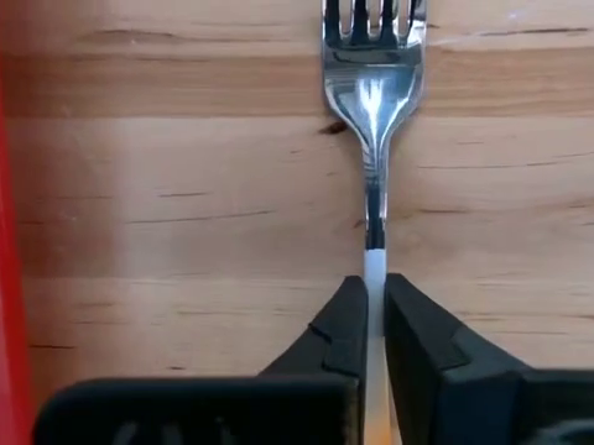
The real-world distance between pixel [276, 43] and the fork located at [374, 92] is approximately 3 cm.
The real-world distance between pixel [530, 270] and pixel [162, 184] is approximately 10 cm.
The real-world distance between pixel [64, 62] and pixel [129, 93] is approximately 2 cm.
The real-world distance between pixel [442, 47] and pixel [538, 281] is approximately 7 cm.
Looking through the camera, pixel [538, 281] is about 10 cm away.
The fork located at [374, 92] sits 10 cm from the camera.
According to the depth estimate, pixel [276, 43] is 10 cm from the camera.
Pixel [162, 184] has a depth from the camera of 11 cm.
